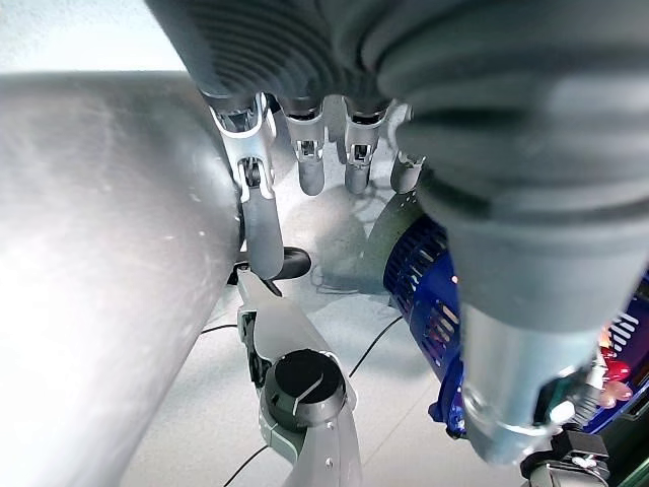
Tell which is farther away: the spot at x=591, y=368 or the spot at x=264, y=100. -> spot at x=264, y=100
Tell which is farther away: the spot at x=292, y=399 or the spot at x=80, y=345. -> spot at x=292, y=399
Please estimate how far the spot at x=66, y=357 lies from the spot at x=292, y=399. Use m. Digits only. -> 0.28
Estimate the distance between the camera and the spot at x=66, y=357. Use m. Digits only. -> 0.06
please estimate depth for the spot at x=194, y=37
Use m. Digits only. -> 0.07
How much distance separates the camera from the spot at x=60, y=157 in m? Digits only. -> 0.07
